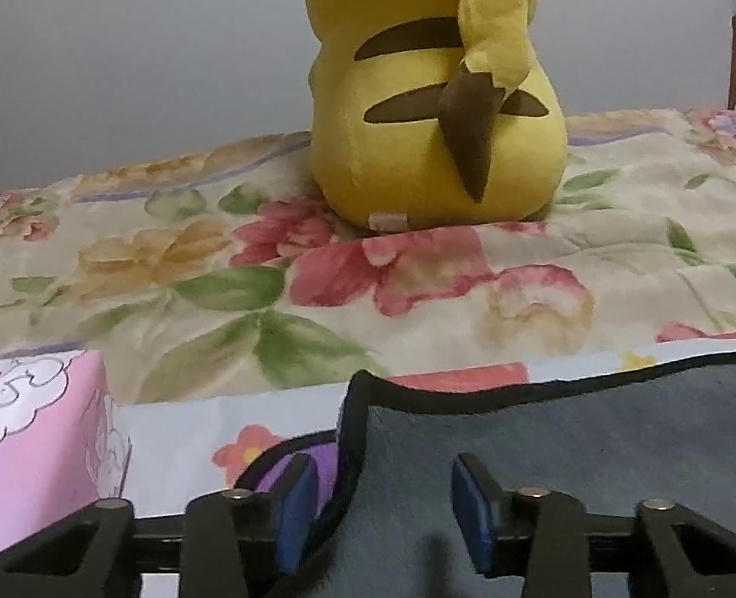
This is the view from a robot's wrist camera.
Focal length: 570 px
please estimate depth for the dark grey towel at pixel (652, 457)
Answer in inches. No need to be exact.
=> Roughly 8 in.
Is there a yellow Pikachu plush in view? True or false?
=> True.
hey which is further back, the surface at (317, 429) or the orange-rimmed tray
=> This image doesn't seem to have an orange-rimmed tray in it.
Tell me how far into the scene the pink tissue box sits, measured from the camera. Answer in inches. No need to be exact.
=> Roughly 6 in.
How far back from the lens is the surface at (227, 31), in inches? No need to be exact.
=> Roughly 50 in.
